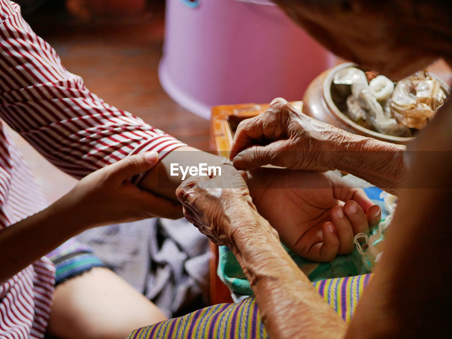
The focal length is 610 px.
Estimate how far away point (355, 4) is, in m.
0.575
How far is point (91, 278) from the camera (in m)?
1.065
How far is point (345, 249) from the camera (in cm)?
89.1
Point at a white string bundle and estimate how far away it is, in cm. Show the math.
Location: (377, 237)
Edges: (364, 265), (393, 195)
Apparent size = √((393 - 364)² + (265 - 195)²) = 76 px
Actual size ≈ 11.0 cm
Depth = focal length · actual size / apparent size = 610 · 11.0 / 76 = 88.3 cm
